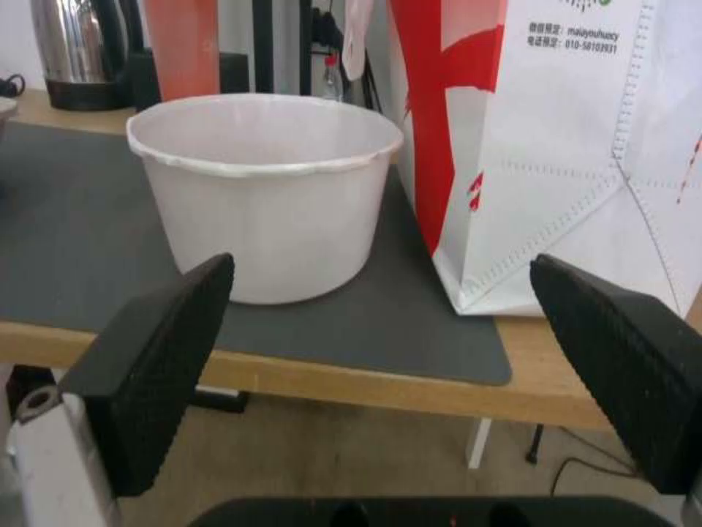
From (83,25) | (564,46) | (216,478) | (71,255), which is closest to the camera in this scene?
(564,46)

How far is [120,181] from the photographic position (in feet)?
1.517

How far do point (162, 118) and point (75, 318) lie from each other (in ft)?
0.509

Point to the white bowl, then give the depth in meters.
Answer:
(263, 194), 0.259 meters

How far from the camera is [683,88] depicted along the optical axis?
0.265 meters

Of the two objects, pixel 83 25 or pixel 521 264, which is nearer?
pixel 521 264

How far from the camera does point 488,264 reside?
0.308m

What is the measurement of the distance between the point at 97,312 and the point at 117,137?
16.40 inches

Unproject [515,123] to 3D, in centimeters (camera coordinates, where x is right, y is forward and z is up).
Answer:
(12.8, 27.5, 8.0)

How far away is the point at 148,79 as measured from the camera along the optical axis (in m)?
0.708

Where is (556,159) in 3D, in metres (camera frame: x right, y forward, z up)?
(0.166, 0.286, 0.062)

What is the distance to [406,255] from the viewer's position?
15.65 inches

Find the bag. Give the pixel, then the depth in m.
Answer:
(556, 146), 0.283 m

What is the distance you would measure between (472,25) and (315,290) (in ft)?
0.653

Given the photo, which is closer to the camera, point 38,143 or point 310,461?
point 38,143

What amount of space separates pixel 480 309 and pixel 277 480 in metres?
0.817

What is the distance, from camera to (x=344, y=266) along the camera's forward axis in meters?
0.323

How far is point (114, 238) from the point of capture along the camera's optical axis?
362 millimetres

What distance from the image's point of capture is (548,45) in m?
0.255
